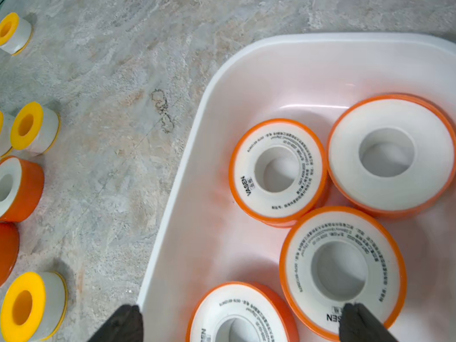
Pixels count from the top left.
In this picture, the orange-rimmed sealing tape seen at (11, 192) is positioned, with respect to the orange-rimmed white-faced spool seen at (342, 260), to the left.
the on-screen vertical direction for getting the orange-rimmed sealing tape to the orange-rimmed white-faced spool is down
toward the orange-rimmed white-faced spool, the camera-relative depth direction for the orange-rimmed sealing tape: closer
